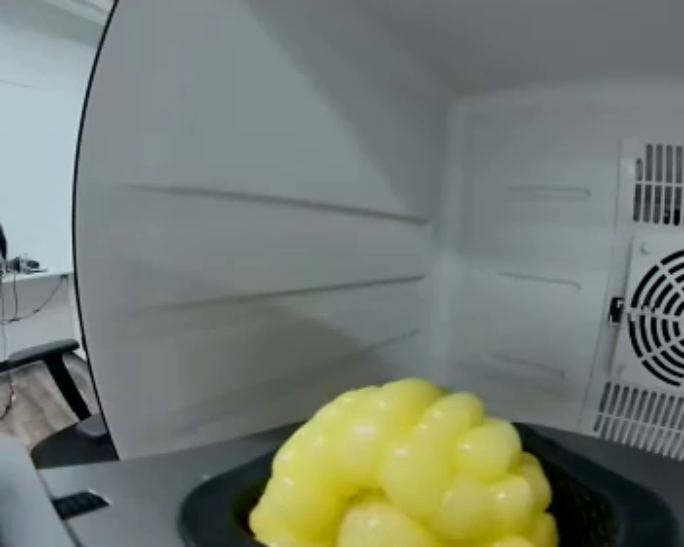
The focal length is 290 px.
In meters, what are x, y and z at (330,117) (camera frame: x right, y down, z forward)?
(-0.008, -0.074, 0.136)

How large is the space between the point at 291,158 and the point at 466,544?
5.99 inches

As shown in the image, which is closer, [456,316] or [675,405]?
[675,405]

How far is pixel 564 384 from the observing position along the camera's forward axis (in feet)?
0.468

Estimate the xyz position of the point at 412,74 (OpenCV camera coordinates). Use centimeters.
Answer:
(3.5, -11.7, 15.2)

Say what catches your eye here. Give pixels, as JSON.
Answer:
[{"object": "corn", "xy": [406, 524]}]

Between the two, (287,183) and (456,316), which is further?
(456,316)

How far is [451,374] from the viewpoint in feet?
0.684

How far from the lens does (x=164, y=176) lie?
0.317 ft

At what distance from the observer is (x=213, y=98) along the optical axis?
0.333 ft

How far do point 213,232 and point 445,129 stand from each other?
0.162 m

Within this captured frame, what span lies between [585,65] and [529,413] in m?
0.222

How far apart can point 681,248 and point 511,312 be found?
0.110 meters

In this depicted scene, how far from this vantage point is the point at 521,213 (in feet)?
0.531

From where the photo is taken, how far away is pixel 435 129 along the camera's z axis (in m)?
0.180

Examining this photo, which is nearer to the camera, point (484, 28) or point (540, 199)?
point (484, 28)

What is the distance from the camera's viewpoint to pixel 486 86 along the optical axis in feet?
0.507

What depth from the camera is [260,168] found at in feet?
0.390
